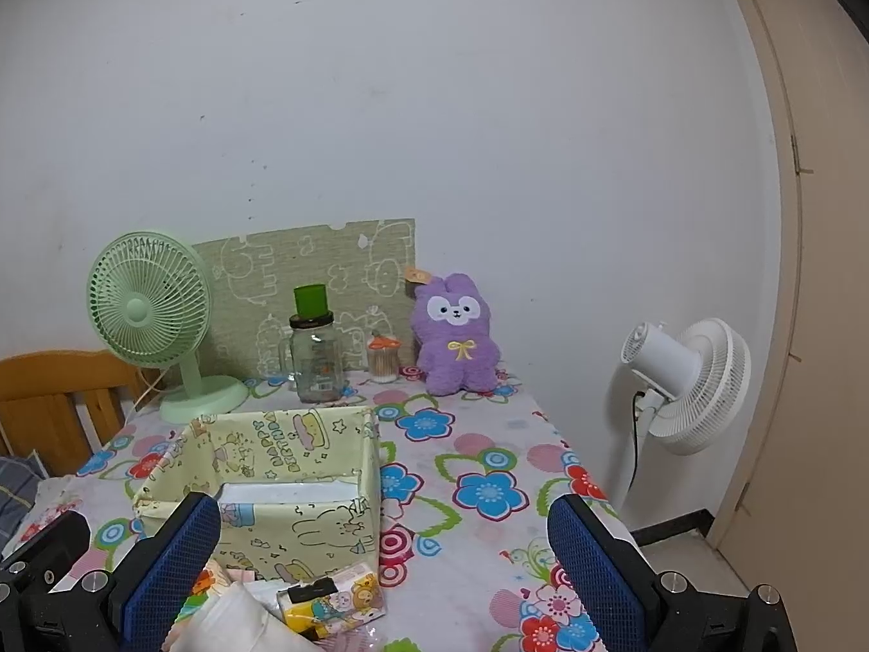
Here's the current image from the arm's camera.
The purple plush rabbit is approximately 12 cm in width.
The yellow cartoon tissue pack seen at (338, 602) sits 24 cm from the camera.
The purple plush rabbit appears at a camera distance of 62 cm.
